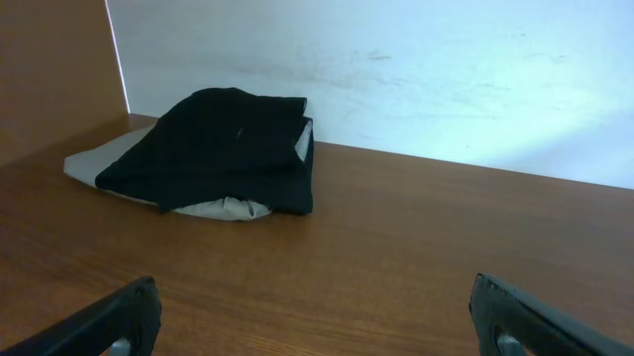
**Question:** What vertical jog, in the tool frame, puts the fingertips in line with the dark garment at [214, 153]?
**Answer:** down: 9.6 centimeters

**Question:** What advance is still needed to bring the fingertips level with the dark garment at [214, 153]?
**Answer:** 35.3 centimeters

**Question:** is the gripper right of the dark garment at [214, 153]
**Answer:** yes

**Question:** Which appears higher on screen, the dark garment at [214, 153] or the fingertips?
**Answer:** the dark garment at [214, 153]

